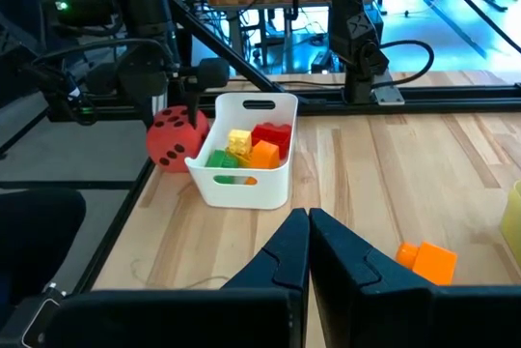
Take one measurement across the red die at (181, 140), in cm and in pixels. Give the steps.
Physical size ≈ 7.9 cm
Edge pixels: (152, 126), (199, 149)
Size in the image = √((199 − 152)² + (149 − 126)²) = 52 px
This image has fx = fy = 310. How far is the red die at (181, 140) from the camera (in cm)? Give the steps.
Depth = focal length × physical size / size in the image = 310 × 7.9 / 52 = 47.1 cm
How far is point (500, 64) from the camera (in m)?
2.632
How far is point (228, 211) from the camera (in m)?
0.444
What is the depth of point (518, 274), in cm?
35.1
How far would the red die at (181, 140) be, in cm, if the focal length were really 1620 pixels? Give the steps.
Depth = focal length × physical size / size in the image = 1620 × 7.9 / 52 = 246.1 cm
